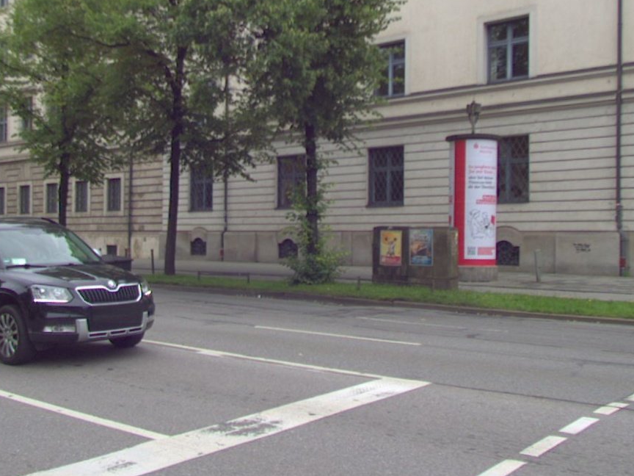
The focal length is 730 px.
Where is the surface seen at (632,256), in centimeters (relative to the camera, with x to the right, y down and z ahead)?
(960, 56, 2346)

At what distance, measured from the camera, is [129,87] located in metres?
23.2

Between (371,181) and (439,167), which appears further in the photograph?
(371,181)

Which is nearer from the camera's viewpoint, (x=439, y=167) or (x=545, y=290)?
(x=545, y=290)

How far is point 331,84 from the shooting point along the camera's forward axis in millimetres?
18021

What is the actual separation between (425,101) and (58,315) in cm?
2164

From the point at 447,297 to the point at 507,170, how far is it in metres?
10.5

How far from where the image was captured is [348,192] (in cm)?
2976

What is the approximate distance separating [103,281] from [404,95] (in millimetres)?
24448

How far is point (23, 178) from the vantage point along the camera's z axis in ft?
146

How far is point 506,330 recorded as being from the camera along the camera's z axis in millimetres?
13091

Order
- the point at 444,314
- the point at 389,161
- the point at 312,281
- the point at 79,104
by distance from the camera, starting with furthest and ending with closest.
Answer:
the point at 389,161 → the point at 79,104 → the point at 312,281 → the point at 444,314

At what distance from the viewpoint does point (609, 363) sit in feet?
29.8

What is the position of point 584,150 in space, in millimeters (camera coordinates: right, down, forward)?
(8515, -2720, 24406)

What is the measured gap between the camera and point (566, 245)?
2452 cm

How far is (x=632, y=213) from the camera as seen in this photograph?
23599 mm

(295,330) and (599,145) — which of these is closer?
(295,330)

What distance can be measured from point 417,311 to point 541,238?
10039 mm

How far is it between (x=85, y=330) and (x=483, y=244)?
15.2 m

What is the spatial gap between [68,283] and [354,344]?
405 cm

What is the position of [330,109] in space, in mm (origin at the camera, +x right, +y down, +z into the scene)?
(327, -3342, 19587)

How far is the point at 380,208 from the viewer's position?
29202 mm

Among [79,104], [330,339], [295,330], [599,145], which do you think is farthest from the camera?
[79,104]
